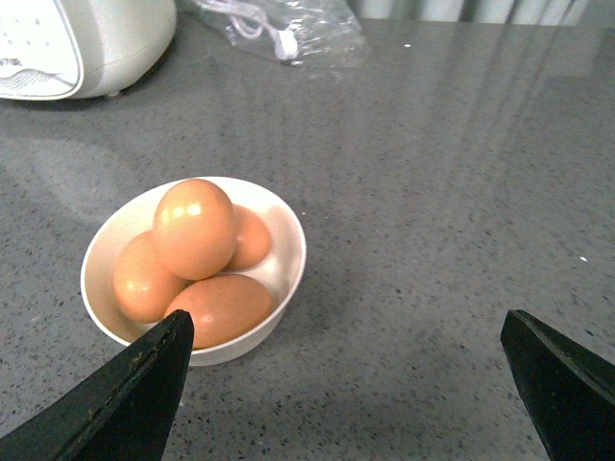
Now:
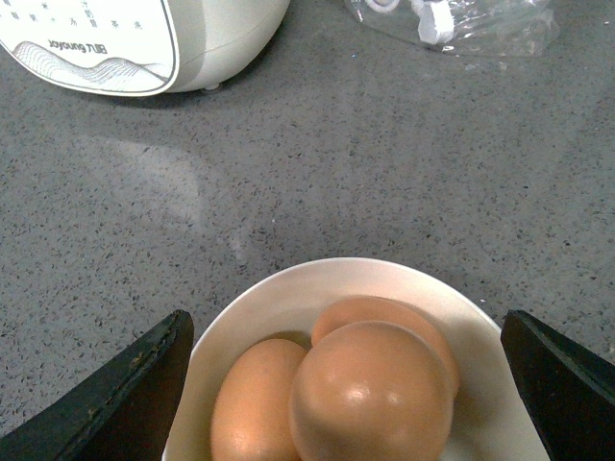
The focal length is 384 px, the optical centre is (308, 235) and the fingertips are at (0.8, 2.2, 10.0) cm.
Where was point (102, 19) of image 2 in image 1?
[16, 39]
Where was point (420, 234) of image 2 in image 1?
[266, 180]
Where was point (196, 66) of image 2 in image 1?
[98, 76]
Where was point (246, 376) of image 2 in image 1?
[132, 253]
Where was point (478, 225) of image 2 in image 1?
[304, 171]
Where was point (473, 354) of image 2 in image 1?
[277, 224]
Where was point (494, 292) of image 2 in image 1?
[311, 208]
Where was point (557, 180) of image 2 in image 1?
[360, 142]
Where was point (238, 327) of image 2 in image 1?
[126, 228]
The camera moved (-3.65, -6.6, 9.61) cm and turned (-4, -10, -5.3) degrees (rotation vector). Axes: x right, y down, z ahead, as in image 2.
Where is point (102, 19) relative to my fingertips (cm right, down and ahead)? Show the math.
In image 1: (16, 39)
Lens distortion: small
Corrected for the turn = (16, 39) rotated by (4, 10, 5.3) degrees = (120, 5)
Disparity in x = 120 - 102 = 18 px
Pixels from centre = 120 - 308 = -188 px
Depth = (focal length * move right - pixels from centre * move ahead) / disparity = (384 * (-3.65) - (-188) * 9.61) / 18 = (-1401.6 - (-1806.68)) / 18 = 405.08 / 18 = 22.5 cm
Right of the camera ~ -12.2 cm
Down from the camera ~ -12.8 cm
Offset = (right, down, depth) - fingertips = (-12.2, -12.8, 22.5) - (0.8, 2.2, 10.0) = (-13.0, -15.0, 12.5) cm
Between the fingers? no
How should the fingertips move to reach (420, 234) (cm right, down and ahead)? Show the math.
In image 1: (266, 180)
Lens distortion: small
Corrected for the turn = (266, 180) rotated by (4, 10, 5.3) degrees = (340, 152)
Disparity in y = 152 - 234 = -82 px
Pixels from centre = 152 - 235 = -83 px
Depth = (focal length * move down - pixels from centre * move ahead) / disparity = (384 * (-6.6) - (-83) * 9.61) / (-82) = (-2534.4 - (-797.63)) / (-82) = -1736.77 / (-82) = 21.2 cm
Right of the camera = (x - centre x) * depth / focal length = (420 - 308) * 21.2 / 384 = 6.2 cm
Down from the camera = (y - centre y) * depth / focal length = (234 - 235) * 21.2 / 384 = -0.1 cm
Offset = (right, down, depth) - fingertips = (6.2, -0.1, 21.2) - (0.8, 2.2, 10.0) = (5.4, -2.3, 11.2) cm
Between the fingers? no
